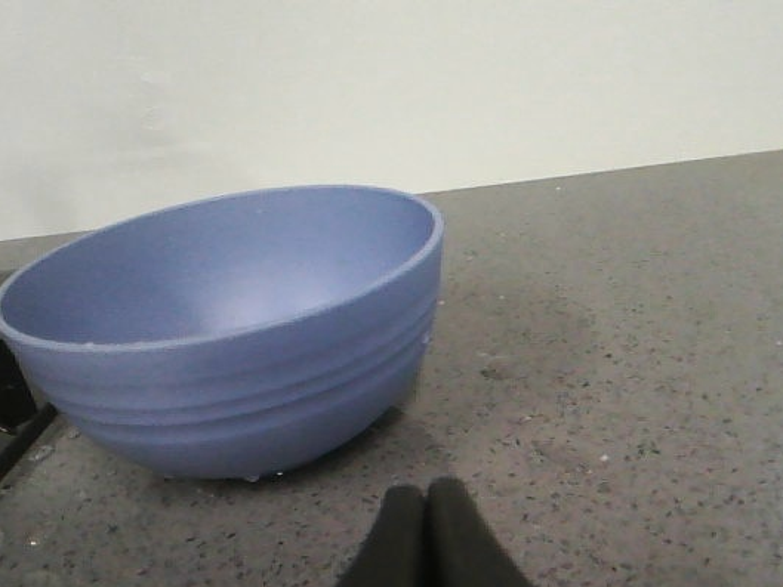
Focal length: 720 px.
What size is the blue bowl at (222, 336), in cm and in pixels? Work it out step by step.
Real span: about 12.2 cm
Edges: (35, 382), (436, 293)
Span in the image = sqrt((436 - 35)^2 + (382 - 293)^2) = 411 px
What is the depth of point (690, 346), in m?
0.300
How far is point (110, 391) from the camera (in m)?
0.197
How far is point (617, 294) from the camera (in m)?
0.354
